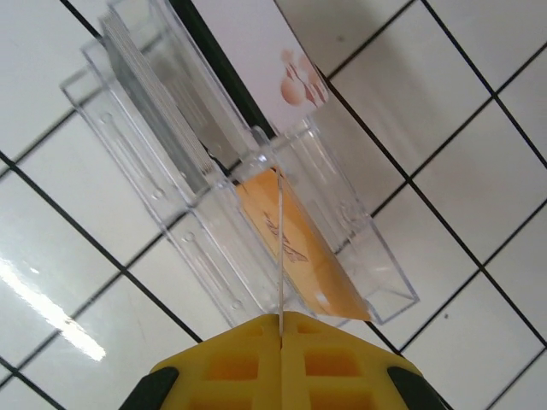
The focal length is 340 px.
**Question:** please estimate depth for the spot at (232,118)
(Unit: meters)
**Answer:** The depth is 0.170 m.

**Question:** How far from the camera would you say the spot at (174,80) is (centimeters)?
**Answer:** Maybe 23.2 cm.

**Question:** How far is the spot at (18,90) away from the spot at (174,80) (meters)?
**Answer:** I get 0.100 m.

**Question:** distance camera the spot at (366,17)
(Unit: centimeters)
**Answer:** Roughly 24.9 cm from the viewpoint.

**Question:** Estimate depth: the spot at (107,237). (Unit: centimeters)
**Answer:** It's roughly 23.4 cm from the lens.

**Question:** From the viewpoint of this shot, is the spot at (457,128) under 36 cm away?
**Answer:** Yes.

